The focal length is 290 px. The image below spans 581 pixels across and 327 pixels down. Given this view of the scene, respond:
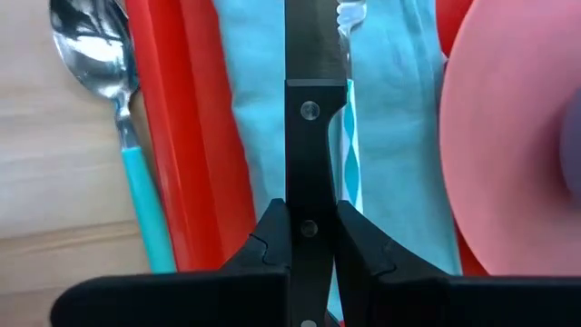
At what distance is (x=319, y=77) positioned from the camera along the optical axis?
91 mm

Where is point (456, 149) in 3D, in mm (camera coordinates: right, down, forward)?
(98, -10, 174)

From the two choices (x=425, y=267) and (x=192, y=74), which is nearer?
(x=425, y=267)

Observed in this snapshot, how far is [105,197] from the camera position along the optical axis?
160mm

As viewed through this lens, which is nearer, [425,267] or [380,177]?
[425,267]

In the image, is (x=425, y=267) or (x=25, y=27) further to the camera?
(x=25, y=27)

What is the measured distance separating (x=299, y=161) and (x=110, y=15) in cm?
12.7

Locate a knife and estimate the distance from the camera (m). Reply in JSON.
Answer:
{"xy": [315, 119], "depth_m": 0.092}

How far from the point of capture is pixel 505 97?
180 mm

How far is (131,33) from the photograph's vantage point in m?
0.141

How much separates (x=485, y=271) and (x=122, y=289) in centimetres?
20.9

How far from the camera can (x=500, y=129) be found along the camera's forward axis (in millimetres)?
181

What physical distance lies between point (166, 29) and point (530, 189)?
23.6 centimetres

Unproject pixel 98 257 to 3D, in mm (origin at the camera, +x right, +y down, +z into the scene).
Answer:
(-108, 51, 162)

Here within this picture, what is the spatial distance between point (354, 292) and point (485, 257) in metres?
0.145

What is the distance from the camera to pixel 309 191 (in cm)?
9.5

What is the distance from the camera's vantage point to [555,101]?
0.186 meters

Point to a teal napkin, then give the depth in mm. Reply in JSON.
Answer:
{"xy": [259, 109], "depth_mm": 158}

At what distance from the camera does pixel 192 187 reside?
158 millimetres
